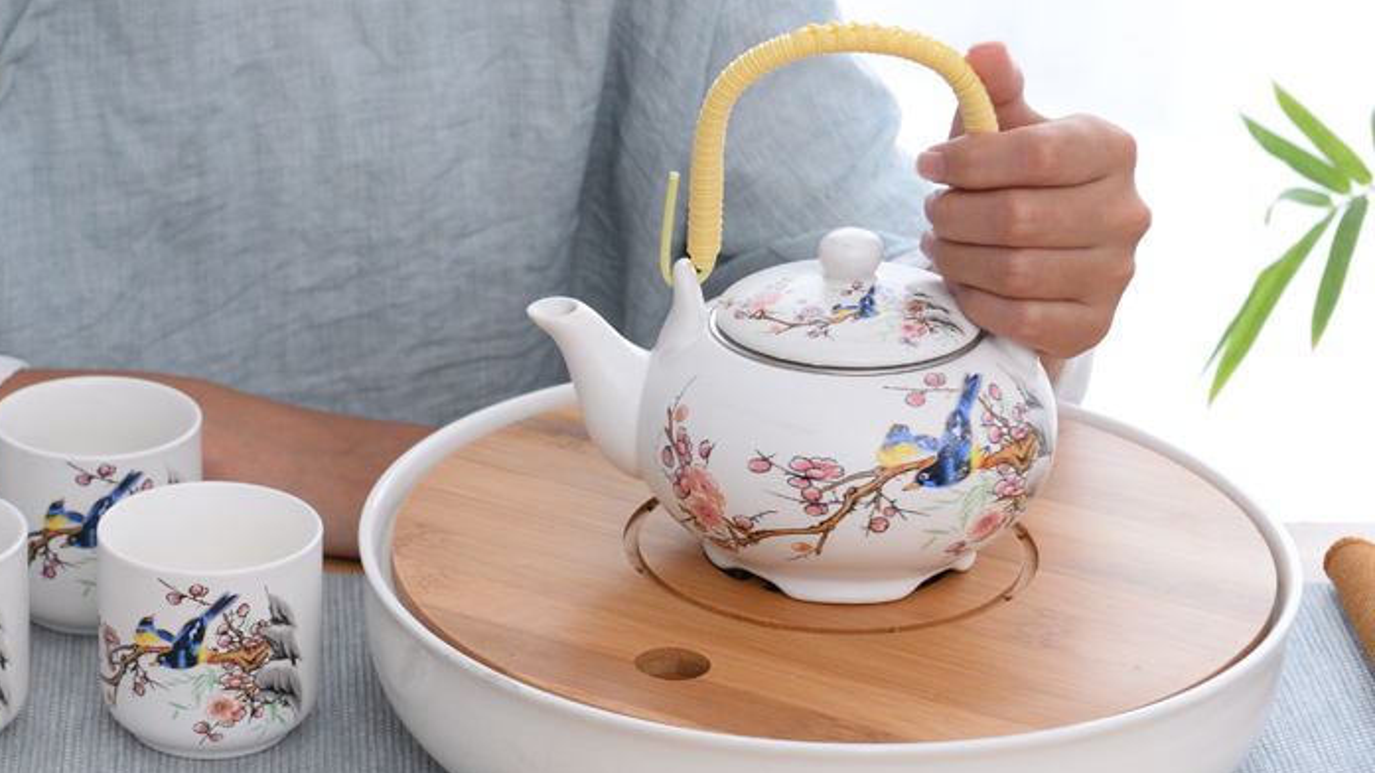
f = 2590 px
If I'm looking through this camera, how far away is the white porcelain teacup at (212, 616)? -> 30.6 inches.
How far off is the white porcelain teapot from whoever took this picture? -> 30.2 inches.
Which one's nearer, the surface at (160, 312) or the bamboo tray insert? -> The bamboo tray insert.
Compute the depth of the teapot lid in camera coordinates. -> 31.0 inches.
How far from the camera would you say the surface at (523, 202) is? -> 46.0 inches.
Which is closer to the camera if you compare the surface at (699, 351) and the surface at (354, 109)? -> The surface at (699, 351).
